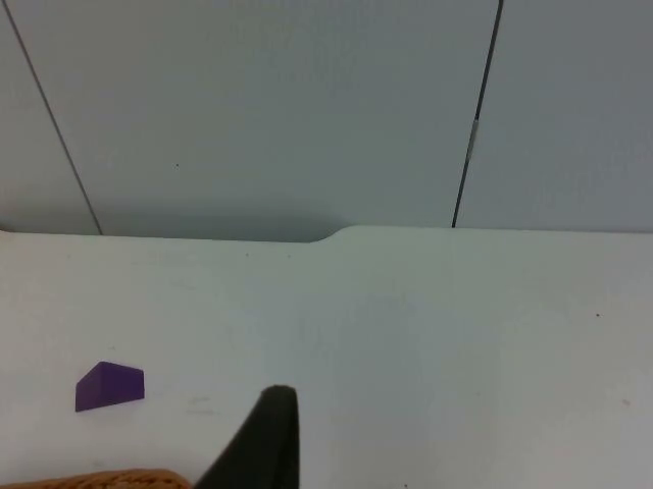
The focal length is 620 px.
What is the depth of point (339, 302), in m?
0.63
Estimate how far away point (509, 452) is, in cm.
51.7
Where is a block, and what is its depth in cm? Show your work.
Position in the image: (111, 386)
Edge pixels: (76, 389), (143, 376)
Apparent size = sqrt((143 - 76)^2 + (389 - 376)^2) = 68 px
Physical size ≈ 5.9 cm
Depth = focal length * physical size / apparent size = 620 * 5.9 / 68 = 53.8 cm
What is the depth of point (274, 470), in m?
0.08
